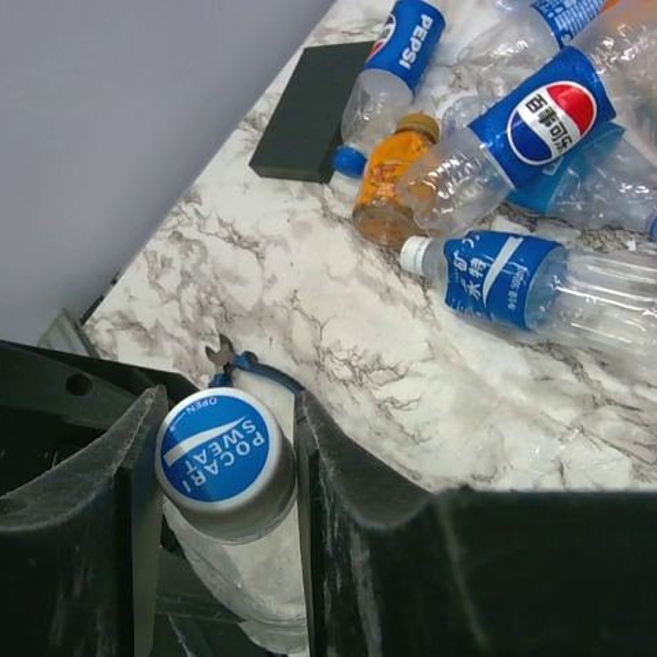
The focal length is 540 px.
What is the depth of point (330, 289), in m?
0.51
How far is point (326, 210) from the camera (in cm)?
54.9
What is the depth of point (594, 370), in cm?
36.4
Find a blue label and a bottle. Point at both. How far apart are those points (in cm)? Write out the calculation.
Blue label: pixel (414, 26), depth ≈ 49.8 cm
Bottle: pixel (624, 307), depth ≈ 36.6 cm
Gap across the image ≈ 29.0 cm
Depth gap = 49.8 - 36.6 = 13.2 cm
Straight-line distance = √(gap across the image² + depth gap²) = √(29.0² + 13.2²) = 31.9 cm
